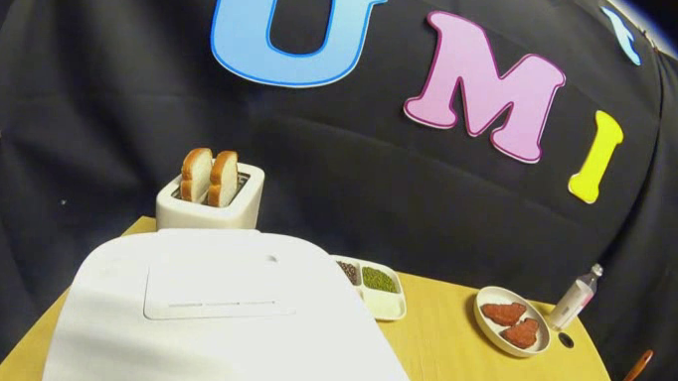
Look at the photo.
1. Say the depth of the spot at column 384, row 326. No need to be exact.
Around 47 centimeters.
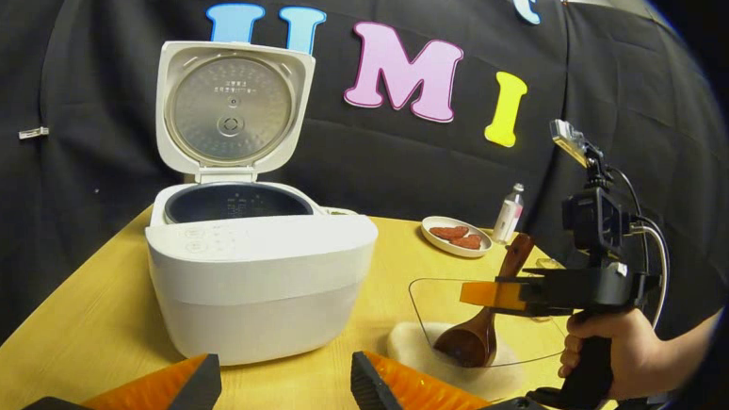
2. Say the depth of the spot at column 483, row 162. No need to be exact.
Around 101 centimeters.
